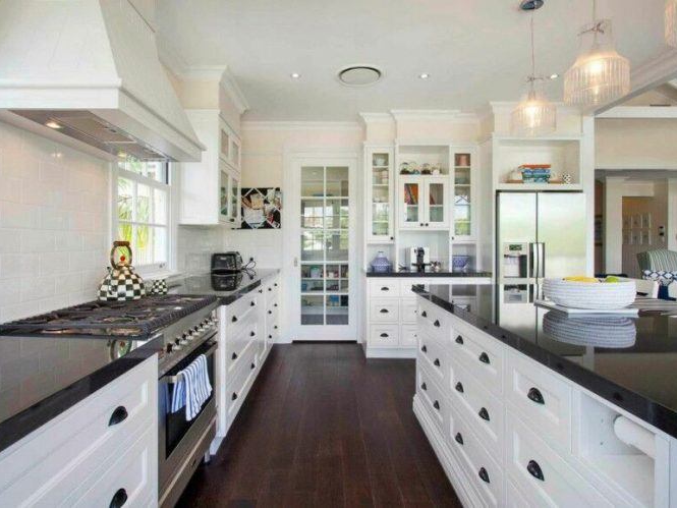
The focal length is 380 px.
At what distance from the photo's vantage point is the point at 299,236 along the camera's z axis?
4.62 m

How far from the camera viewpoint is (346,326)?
15.2ft

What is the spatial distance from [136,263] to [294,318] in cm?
234

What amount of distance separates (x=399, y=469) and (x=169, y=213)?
240 cm

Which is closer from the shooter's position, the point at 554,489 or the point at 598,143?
the point at 554,489

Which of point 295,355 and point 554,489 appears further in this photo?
point 295,355

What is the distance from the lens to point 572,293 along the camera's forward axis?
1.43m

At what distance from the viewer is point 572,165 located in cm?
415

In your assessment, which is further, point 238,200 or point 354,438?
point 238,200

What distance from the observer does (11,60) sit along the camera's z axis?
132cm

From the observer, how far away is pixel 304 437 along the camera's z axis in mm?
2320

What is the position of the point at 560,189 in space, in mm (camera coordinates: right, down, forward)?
(2300, -666, 3997)

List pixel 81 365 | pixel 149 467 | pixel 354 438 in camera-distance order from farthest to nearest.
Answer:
1. pixel 354 438
2. pixel 149 467
3. pixel 81 365

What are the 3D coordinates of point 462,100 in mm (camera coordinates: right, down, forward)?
(1267, -1572, 3914)

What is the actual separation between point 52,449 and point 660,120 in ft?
23.6

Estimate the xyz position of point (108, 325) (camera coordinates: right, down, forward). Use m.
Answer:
(-0.82, 0.25, 1.34)

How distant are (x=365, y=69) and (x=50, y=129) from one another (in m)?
2.37

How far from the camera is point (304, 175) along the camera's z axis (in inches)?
182

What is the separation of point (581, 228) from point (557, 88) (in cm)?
141

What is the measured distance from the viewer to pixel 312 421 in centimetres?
252

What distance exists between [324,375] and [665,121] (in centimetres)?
587

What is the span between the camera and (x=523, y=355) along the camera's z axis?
119cm

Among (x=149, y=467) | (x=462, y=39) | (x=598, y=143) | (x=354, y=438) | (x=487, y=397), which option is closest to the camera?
(x=149, y=467)
